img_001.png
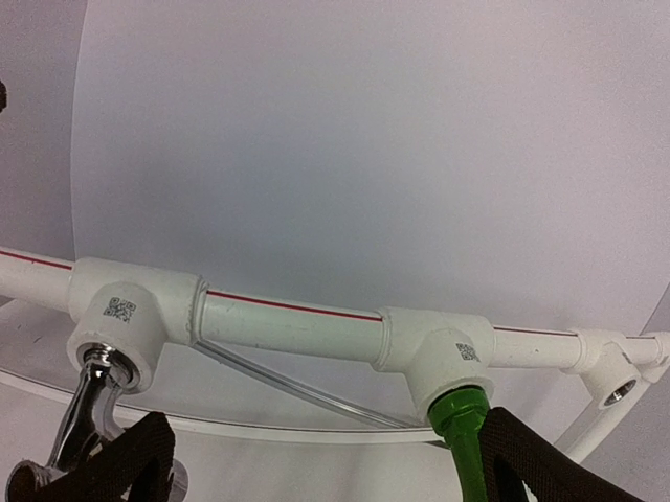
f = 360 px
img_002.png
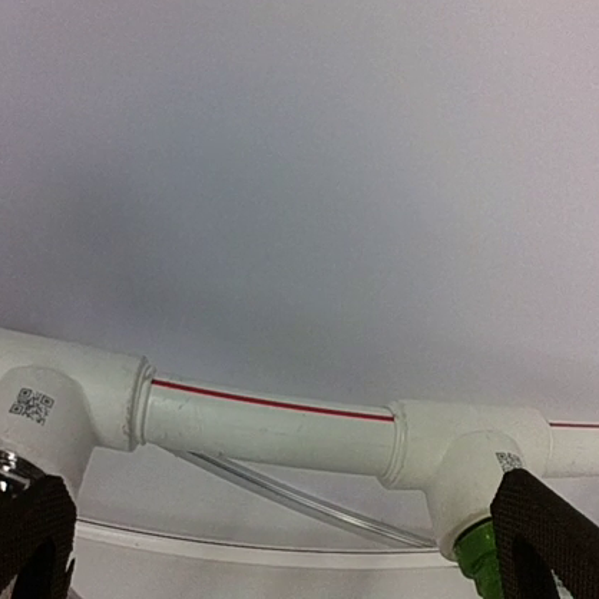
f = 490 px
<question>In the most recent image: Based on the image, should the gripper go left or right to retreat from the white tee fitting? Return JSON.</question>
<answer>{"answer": "right"}</answer>
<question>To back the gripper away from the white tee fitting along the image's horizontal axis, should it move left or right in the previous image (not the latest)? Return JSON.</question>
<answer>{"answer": "left"}</answer>
